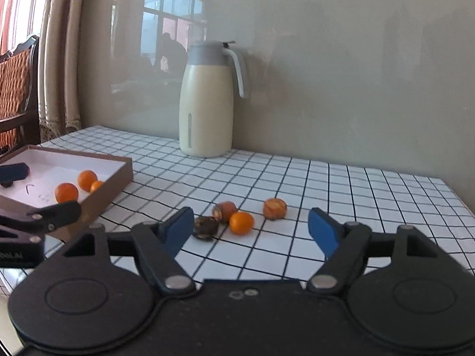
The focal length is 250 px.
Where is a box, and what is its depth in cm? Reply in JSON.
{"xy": [53, 167], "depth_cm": 43.2}
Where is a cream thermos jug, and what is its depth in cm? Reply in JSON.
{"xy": [207, 90], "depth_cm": 53.3}
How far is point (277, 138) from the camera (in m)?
0.63
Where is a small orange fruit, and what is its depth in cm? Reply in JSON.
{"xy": [87, 178], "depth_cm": 36.6}
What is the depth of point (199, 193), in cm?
42.5
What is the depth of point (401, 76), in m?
0.50
